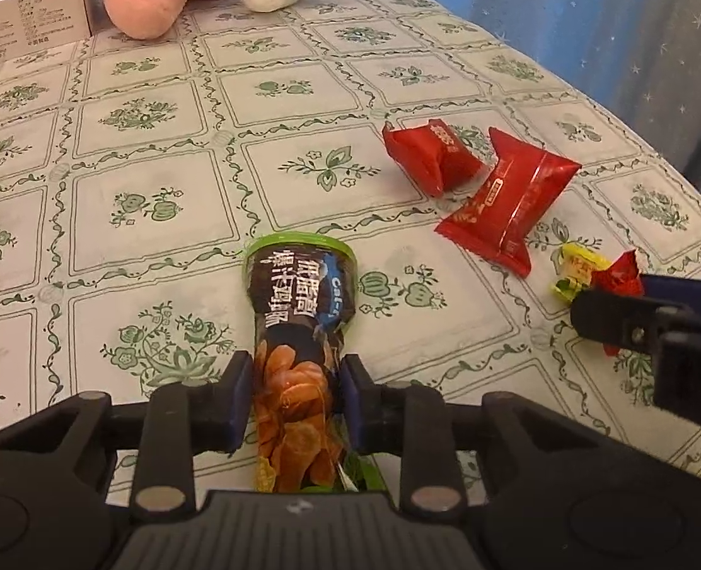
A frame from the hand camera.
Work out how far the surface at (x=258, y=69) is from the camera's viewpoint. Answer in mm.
315 millimeters
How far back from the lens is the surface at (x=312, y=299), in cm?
16.4 centimeters
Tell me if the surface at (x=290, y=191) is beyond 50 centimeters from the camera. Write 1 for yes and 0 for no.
0
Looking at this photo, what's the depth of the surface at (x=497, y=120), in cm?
30.5 centimeters
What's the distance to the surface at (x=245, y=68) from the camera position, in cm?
31.6 centimeters
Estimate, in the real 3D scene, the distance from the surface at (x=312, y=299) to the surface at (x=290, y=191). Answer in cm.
9.1 centimeters
